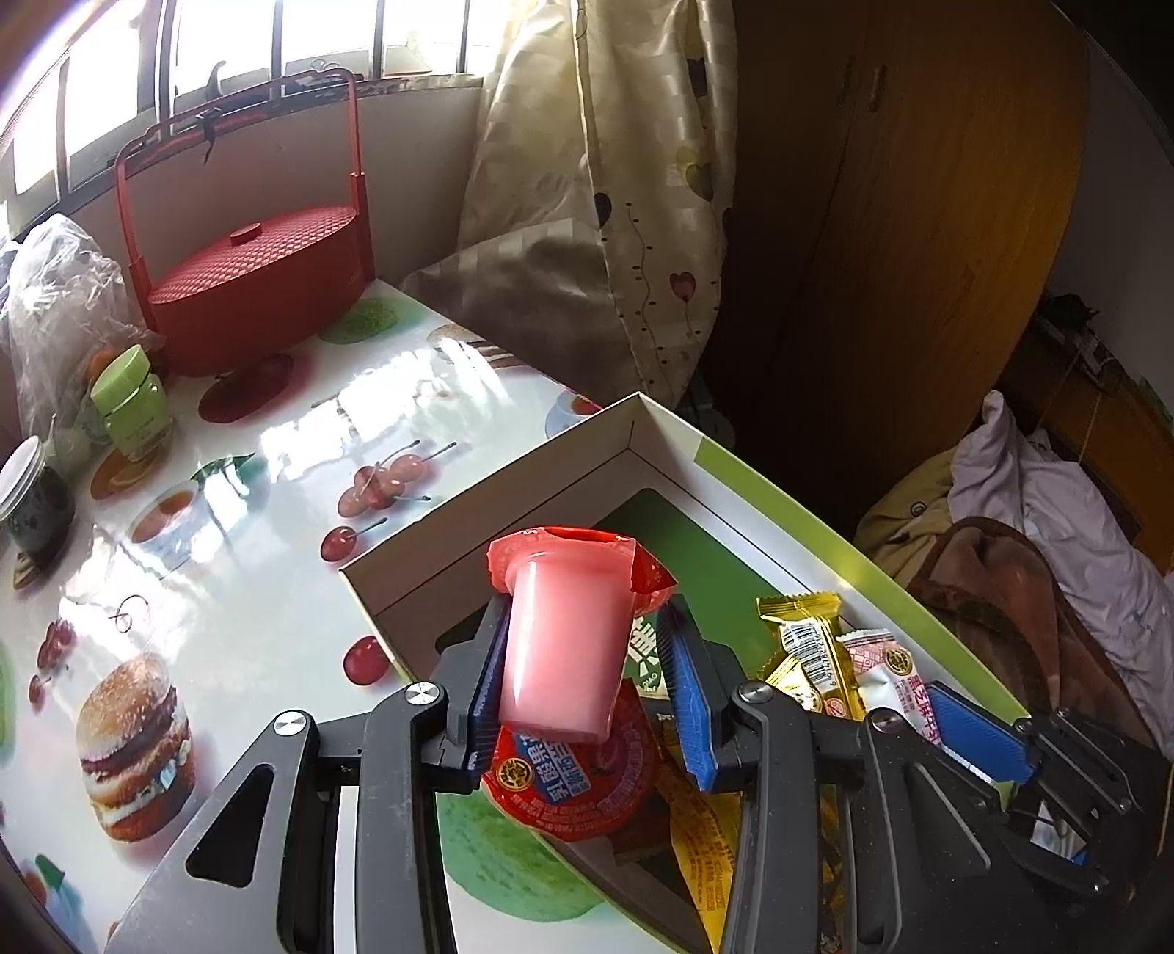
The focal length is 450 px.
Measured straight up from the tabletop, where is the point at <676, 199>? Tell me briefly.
Its height is 5.0 cm.

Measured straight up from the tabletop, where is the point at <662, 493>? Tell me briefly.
It's 0.0 cm up.

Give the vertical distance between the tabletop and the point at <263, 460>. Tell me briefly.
It's 0.0 cm up.

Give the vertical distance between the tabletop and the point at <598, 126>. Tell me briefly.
It's 13.5 cm up.

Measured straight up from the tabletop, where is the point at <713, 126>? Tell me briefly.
It's 15.9 cm up.

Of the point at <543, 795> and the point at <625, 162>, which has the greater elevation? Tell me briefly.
The point at <625, 162> is higher.

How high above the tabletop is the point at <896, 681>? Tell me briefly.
Its height is 3.5 cm.

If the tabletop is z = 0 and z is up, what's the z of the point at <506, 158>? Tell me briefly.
It's 7.8 cm up.

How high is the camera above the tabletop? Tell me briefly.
It's 15.9 cm up.

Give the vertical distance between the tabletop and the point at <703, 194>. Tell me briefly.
It's 6.3 cm up.

